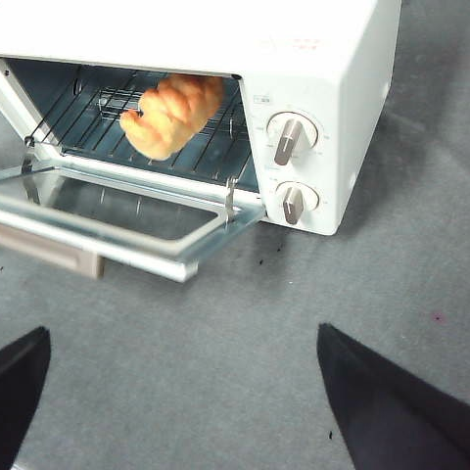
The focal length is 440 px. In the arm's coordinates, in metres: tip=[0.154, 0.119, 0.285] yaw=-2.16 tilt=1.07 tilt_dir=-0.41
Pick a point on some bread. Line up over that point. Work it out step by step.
Bread: pixel (170, 112)
Going straight down, the gripper lands: below the picture
Gap right in the picture ≈ -0.046 m
Gap up in the picture ≈ 0.261 m
Picture right, in the arm's axes = (cos(yaw), sin(yaw)) = (cos(-2.16), sin(-2.16)) = (-0.556, -0.831)
Picture up, in the arm's axes = (-sin(yaw), cos(yaw)) = (0.831, -0.556)
Move = gap right · picture right + gap up · picture up = -0.046 · (-0.556, -0.831) + 0.261 · (0.831, -0.556) = (0.242, -0.107) m
Target = tip + move = (0.154, 0.119) + (0.242, -0.107) = (0.396, 0.012) m
Distance to move = √(0.242² + (-0.107)²) = 0.265 m
Lined up before the move (within 0.02 m)? 0.265 ≥ 0.02, so no
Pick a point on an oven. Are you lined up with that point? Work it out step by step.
Oven: pixel (322, 59)
Going straight down, the gripper lands: below the picture
Gap right in the picture ≈ 0.071 m
Gap up in the picture ≈ 0.205 m
Picture right, in the arm's axes = (cos(yaw), sin(yaw)) = (cos(-2.16), sin(-2.16)) = (-0.556, -0.831)
Picture up, in the arm's axes = (-sin(yaw), cos(yaw)) = (0.831, -0.556)
Move = gap right · picture right + gap up · picture up = 0.071 · (-0.556, -0.831) + 0.205 · (0.831, -0.556) = (0.131, -0.173) m
Target = tip + move = (0.154, 0.119) + (0.131, -0.173) = (0.285, -0.054) m
Distance to move = √(0.131² + (-0.173)²) = 0.217 m
Lined up (within 0.02 m)? 0.217 ≥ 0.02, so no
